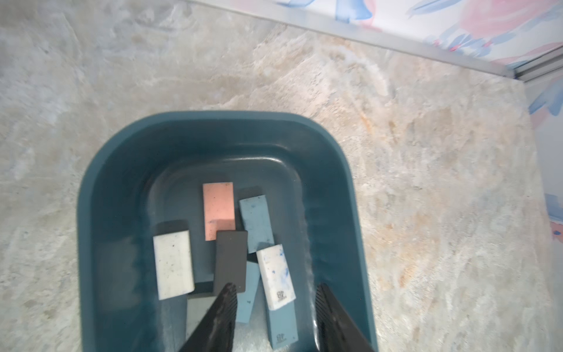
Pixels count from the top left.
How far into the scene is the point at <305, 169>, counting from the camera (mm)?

188

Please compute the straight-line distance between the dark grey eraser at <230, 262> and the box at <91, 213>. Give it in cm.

9.1

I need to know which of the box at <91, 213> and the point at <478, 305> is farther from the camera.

point at <478, 305>

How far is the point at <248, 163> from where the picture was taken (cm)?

18.6

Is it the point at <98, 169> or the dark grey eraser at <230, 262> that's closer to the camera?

point at <98, 169>

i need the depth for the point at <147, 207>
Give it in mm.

152

